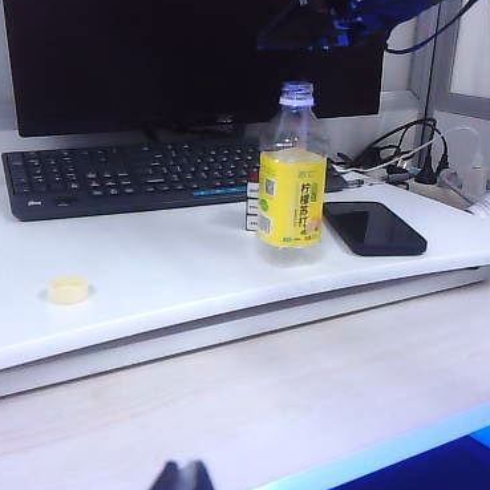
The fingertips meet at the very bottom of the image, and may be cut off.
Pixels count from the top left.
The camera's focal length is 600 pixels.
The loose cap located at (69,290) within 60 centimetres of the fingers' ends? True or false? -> true
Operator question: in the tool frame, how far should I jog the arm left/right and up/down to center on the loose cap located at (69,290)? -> left 14.5 centimetres, then down 20.5 centimetres
